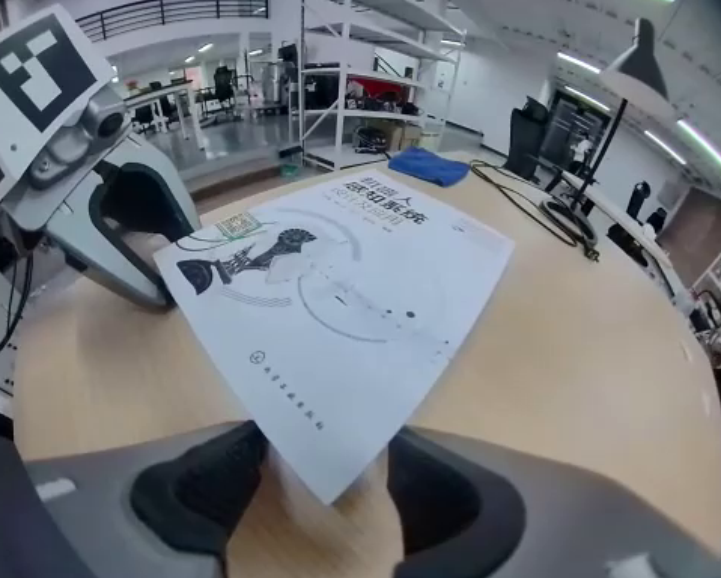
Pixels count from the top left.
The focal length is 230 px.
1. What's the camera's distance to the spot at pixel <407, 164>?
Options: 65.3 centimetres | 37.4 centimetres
37.4 centimetres
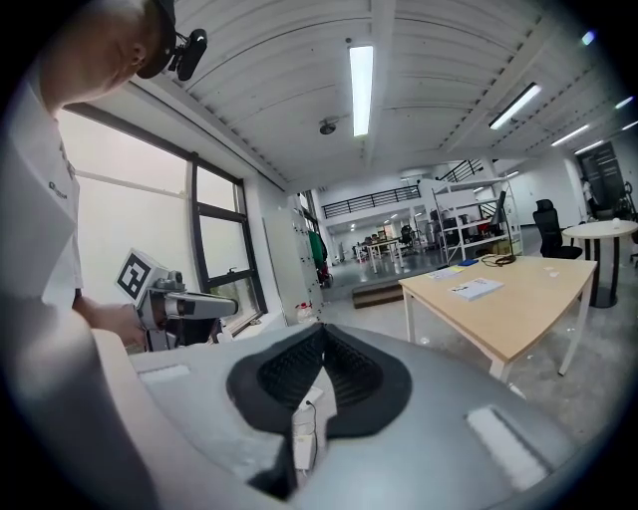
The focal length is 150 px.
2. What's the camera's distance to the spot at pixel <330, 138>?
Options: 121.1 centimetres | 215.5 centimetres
215.5 centimetres
